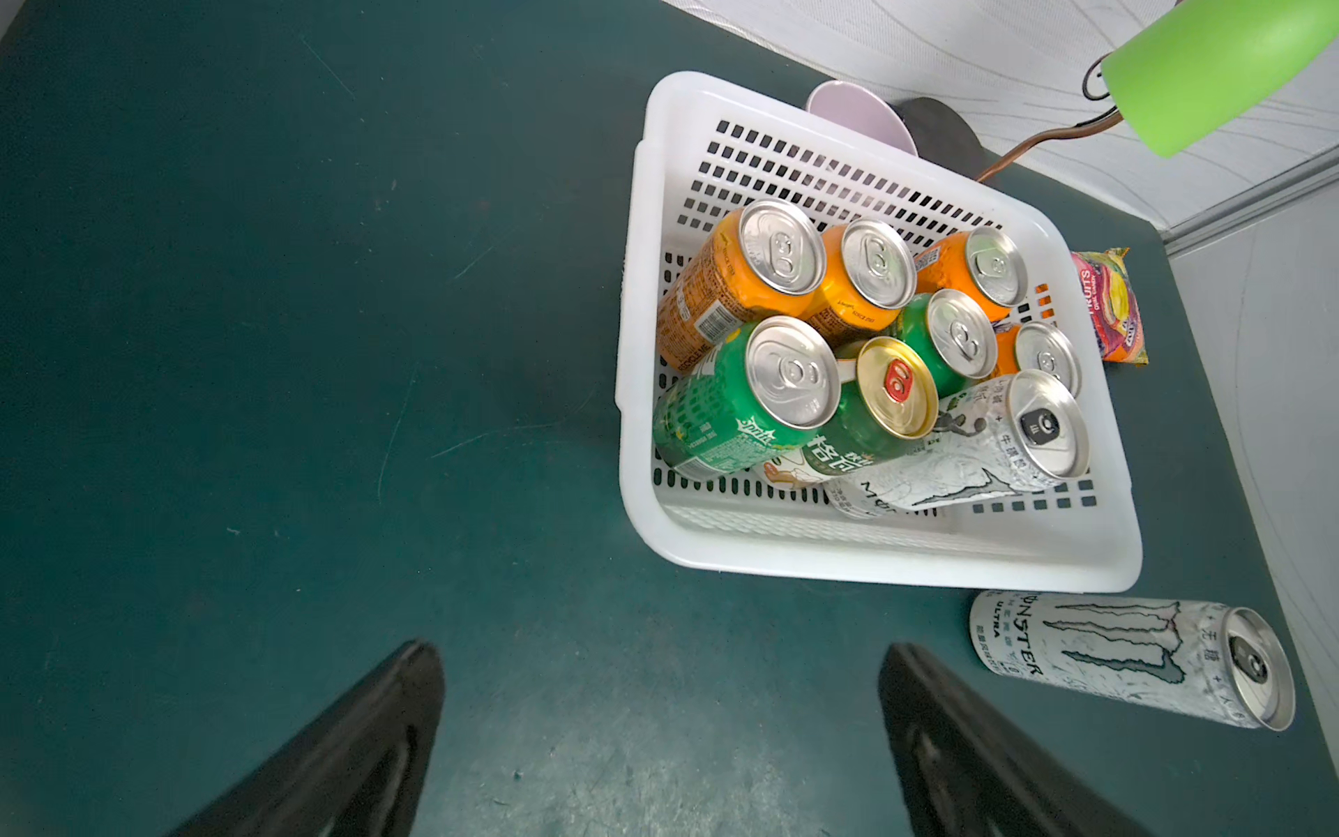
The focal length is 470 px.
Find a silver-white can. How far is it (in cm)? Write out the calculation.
Location: (1192, 658)
Endpoints: (1124, 700), (1146, 599)
Size in pixels = sqrt((1146 - 1124)^2 + (700 - 599)^2) = 103 px
Real size: about 5.7 cm
Depth = focal length * real size / size in pixels = 470 * 5.7 / 103 = 26.0 cm
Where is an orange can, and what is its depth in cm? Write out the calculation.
Location: (973, 263)
Endpoints: (929, 248), (1027, 288)
Size in pixels = sqrt((1027 - 929)^2 + (288 - 248)^2) = 106 px
Real size: about 6.8 cm
Depth = focal length * real size / size in pixels = 470 * 6.8 / 106 = 30.2 cm
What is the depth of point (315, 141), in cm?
29.7
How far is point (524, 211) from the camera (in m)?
0.33
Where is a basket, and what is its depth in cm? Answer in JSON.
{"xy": [727, 146], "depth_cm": 31.2}
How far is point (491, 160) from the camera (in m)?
0.33
